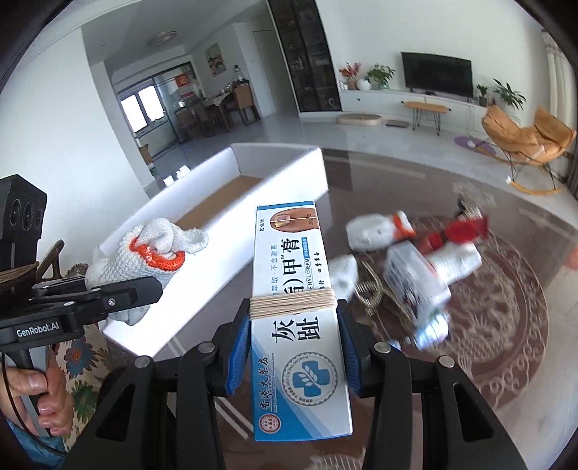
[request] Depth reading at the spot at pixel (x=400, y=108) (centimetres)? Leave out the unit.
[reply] 206.3
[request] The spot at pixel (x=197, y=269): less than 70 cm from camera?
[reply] Yes.
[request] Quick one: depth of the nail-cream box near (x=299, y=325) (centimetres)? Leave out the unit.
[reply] 8.9
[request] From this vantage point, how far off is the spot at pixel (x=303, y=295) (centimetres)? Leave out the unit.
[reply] 9.8
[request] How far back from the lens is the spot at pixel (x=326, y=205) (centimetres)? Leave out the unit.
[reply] 42.6
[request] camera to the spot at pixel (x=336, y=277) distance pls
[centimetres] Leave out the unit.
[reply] 23.5
